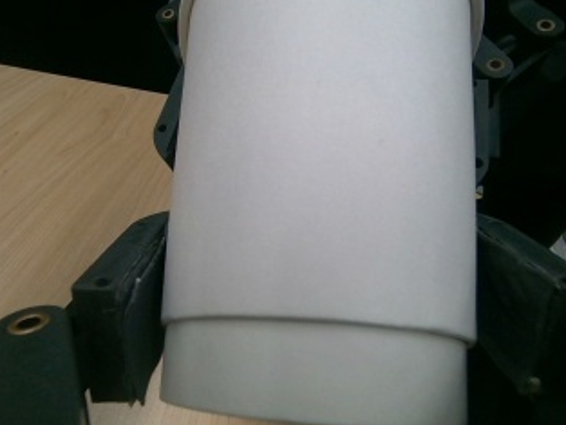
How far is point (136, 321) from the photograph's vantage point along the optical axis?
69 mm

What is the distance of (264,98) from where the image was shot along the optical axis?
2.63 inches

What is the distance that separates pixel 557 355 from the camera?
0.215 feet

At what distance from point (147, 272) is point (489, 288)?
0.219 ft

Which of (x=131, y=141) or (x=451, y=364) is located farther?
(x=131, y=141)

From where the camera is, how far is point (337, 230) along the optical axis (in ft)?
0.201

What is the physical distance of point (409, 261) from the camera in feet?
0.205

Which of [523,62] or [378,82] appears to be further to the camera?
[523,62]

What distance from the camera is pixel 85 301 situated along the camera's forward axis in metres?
0.064

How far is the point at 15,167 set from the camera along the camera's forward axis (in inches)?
14.26

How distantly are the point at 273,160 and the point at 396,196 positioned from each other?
2.1 cm

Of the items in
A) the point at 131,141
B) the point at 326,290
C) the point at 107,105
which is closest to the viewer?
the point at 326,290

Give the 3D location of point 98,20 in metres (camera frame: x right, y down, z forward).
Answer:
(-0.439, -0.456, 0.919)

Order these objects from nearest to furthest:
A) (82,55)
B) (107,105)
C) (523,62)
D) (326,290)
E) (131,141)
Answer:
1. (326,290)
2. (523,62)
3. (131,141)
4. (107,105)
5. (82,55)

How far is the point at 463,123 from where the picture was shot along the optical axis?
0.074m

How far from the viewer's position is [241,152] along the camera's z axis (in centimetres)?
6.6

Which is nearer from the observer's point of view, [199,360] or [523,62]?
[199,360]

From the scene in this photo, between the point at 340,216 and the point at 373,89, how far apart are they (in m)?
0.022

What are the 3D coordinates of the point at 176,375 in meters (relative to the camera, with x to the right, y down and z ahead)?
(-0.018, 0.028, 0.067)

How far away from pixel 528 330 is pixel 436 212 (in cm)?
2.7

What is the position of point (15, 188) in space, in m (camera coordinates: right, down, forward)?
(-0.238, -0.021, 0.341)

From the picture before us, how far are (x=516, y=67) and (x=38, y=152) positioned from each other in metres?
0.409

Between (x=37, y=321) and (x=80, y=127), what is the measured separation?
1.391ft
